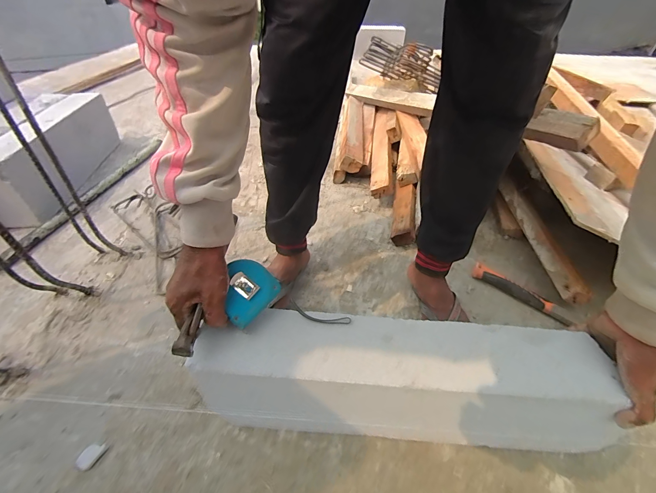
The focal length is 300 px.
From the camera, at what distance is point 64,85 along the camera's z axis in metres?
1.844

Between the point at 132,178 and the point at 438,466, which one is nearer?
the point at 438,466

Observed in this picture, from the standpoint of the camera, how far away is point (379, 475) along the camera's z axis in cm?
46.9

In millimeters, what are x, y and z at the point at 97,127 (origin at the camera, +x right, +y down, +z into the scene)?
(-868, -447, 1144)

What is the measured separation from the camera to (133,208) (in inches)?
37.67

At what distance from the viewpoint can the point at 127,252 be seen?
2.581 feet

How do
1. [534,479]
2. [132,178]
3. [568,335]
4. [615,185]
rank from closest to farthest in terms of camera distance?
1. [568,335]
2. [534,479]
3. [615,185]
4. [132,178]

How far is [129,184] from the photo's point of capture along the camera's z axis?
1.093 metres

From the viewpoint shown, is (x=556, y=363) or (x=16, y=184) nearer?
(x=556, y=363)

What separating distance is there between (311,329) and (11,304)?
0.746m

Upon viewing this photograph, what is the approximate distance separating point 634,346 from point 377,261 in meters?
0.504

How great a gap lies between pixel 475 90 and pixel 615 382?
41.8cm

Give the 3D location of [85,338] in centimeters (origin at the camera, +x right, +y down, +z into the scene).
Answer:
(-49.3, 18.6, 61.7)

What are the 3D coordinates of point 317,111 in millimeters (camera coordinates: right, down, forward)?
(-17, -220, 497)

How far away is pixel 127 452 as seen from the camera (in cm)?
48.3

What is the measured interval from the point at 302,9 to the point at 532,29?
275 millimetres

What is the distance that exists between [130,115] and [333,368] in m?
1.722

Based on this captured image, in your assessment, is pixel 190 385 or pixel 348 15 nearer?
pixel 348 15

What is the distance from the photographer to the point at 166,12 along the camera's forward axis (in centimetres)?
25.8

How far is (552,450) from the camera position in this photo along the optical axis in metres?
0.483

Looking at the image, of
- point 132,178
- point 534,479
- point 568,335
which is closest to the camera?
point 568,335

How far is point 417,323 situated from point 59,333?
2.311 ft

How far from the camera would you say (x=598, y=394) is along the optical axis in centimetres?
35.9
